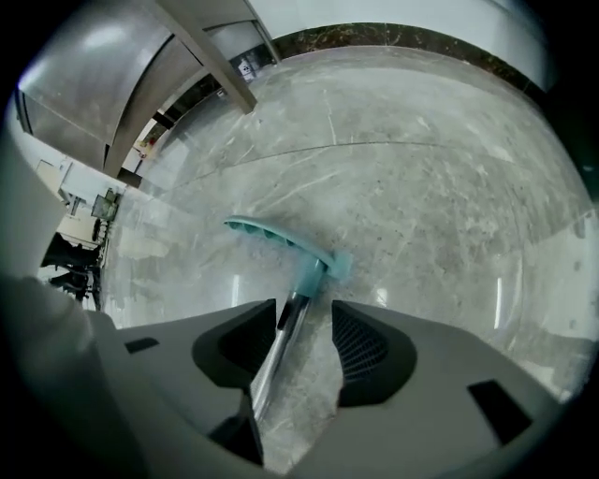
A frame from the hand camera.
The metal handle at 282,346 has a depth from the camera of 9.9 cm.
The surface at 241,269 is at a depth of 14.5 cm.
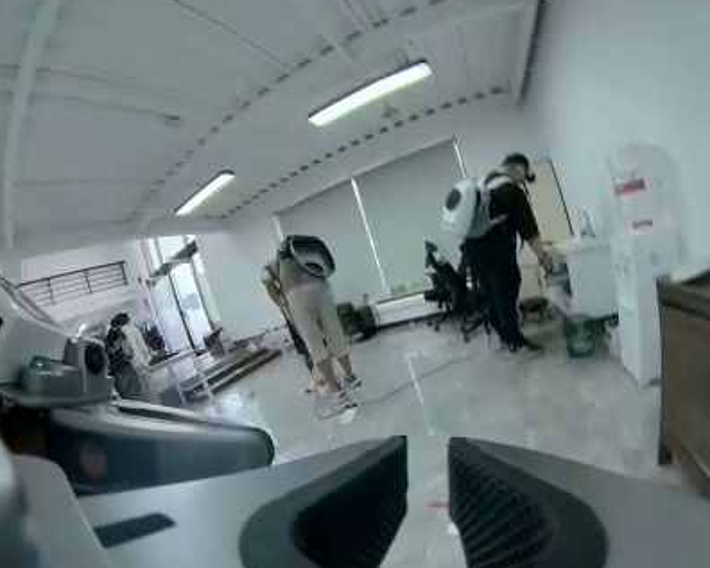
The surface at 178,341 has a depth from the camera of 509.0 cm.
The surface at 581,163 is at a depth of 179.1 cm.
